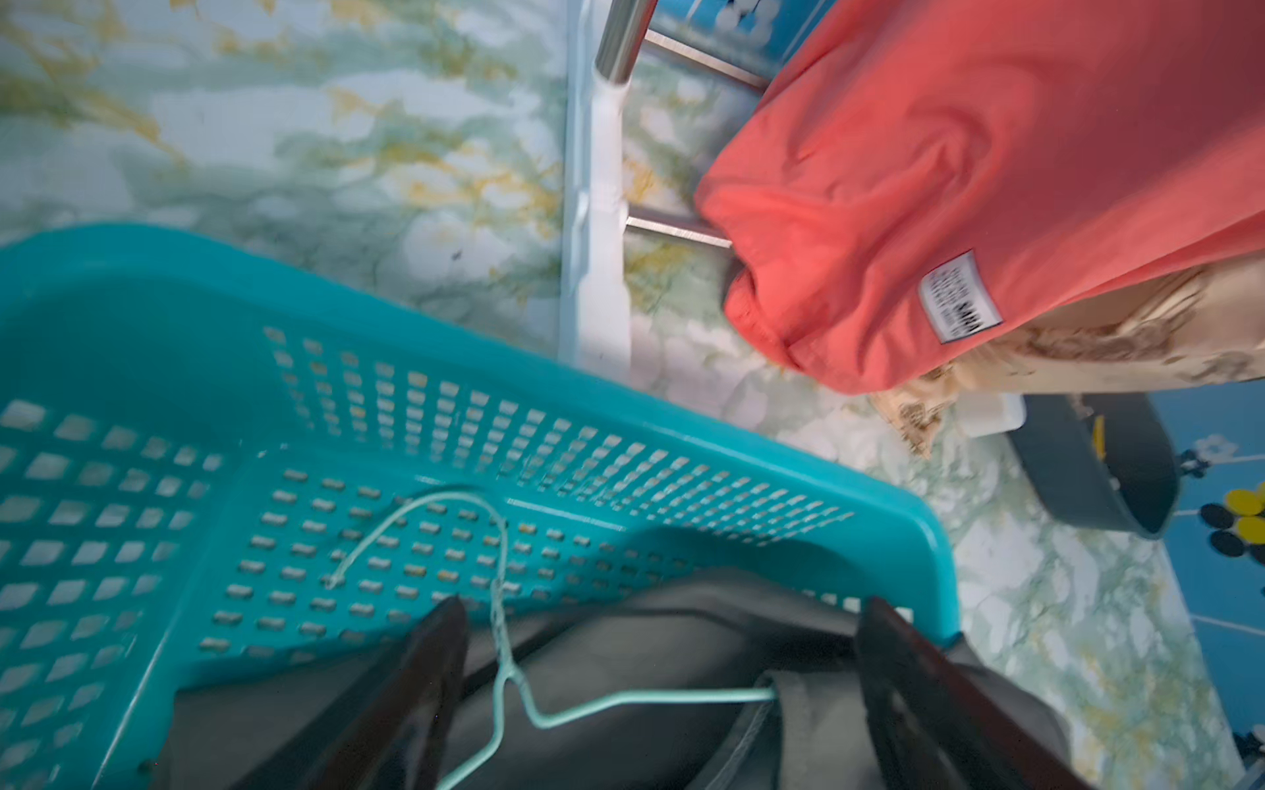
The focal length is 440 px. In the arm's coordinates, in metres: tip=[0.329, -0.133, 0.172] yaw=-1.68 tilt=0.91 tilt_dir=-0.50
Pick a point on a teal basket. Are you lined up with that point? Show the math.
Teal basket: pixel (230, 407)
Going straight down, the gripper lands at: (519, 576)
Gap right in the image ≈ -0.120 m
Gap up in the image ≈ 0.061 m
Image right, in the arm's axes = (cos(yaw), sin(yaw)) = (cos(-1.68), sin(-1.68)) = (-0.109, -0.994)
Image up, in the arm's axes = (-sin(yaw), cos(yaw)) = (0.994, -0.109)
Move = gap right × image right + gap up × image up = -0.120 × (-0.109, -0.994) + 0.061 × (0.994, -0.109) = (0.074, 0.113) m
Goal = tip + move = (0.329, -0.133) + (0.074, 0.113) = (0.403, -0.020) m
Length of the move = √(0.074² + 0.113²) = 0.135 m
Lined up (within 0.02 m)? 0.135 ≥ 0.02, so no
